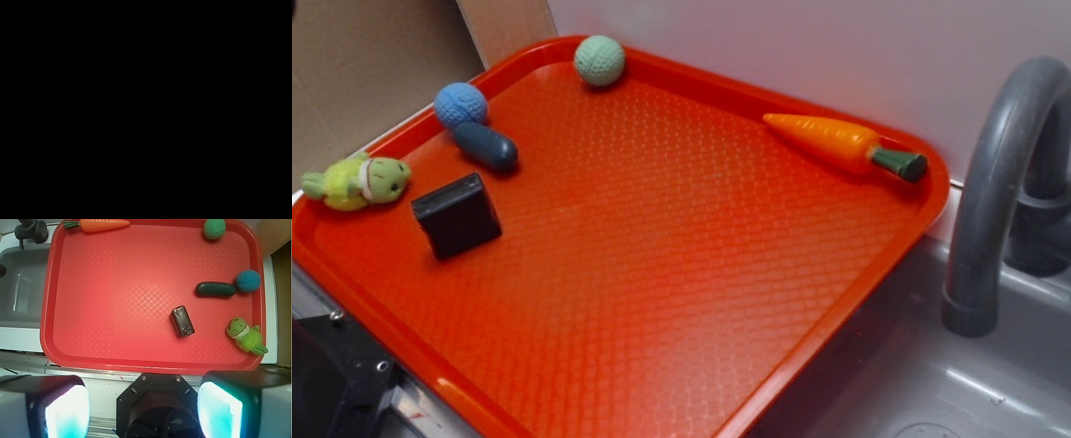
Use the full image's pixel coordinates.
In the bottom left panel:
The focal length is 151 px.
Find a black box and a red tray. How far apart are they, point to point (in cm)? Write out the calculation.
Black box: at (182, 321), depth ≈ 23.0 cm
Red tray: at (114, 360), depth ≈ 26.9 cm
Offset across the image ≈ 13.0 cm
Depth offset = 26.9 − 23.0 = 3.9 cm
Total distance = √(offset across the image² + depth offset²) = √(13.0² + 3.9²) = 13.6 cm
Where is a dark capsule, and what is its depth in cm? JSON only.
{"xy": [216, 289], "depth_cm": 25.0}
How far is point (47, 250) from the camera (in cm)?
28.8
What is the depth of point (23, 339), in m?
0.279
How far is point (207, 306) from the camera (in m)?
0.269
